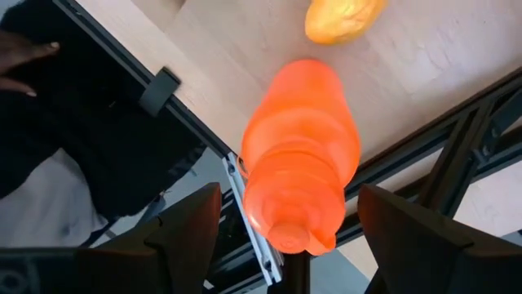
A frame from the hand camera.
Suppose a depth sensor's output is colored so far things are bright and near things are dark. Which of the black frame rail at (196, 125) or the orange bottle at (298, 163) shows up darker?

the orange bottle

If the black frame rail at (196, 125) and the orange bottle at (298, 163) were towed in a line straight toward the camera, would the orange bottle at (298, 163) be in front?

yes

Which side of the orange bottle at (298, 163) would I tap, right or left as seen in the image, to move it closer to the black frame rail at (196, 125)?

right

